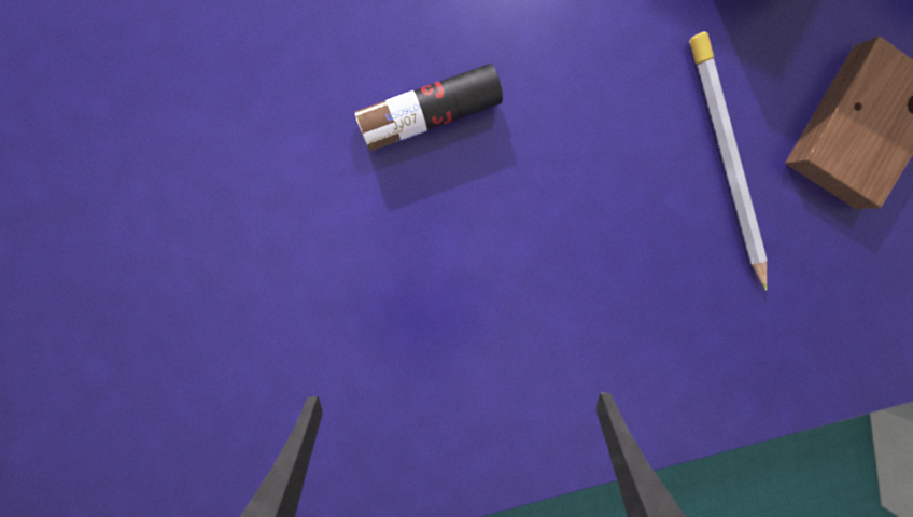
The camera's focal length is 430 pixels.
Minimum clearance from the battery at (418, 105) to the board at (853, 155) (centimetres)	15.2
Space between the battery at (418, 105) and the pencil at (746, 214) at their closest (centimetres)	9.8
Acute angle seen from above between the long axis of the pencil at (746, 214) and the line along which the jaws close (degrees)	71
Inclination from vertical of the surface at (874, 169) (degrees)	90
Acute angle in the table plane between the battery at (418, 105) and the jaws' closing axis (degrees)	20
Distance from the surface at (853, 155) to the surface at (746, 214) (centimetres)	5.7
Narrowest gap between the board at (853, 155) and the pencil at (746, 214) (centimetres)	2.6
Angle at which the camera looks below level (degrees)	83
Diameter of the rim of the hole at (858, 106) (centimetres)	0.4
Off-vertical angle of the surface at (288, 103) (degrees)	90
